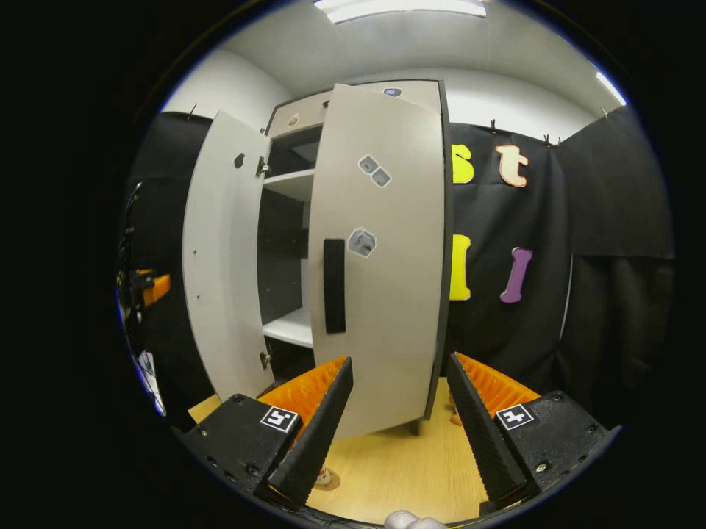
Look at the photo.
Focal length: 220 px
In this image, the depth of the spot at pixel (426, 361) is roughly 413 millimetres.
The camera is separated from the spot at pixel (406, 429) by 458 millimetres.
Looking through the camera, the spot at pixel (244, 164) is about 465 millimetres away.
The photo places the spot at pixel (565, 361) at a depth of 590 millimetres.
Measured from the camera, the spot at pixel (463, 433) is 379 millimetres away.
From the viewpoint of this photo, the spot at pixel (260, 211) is 592 millimetres away.
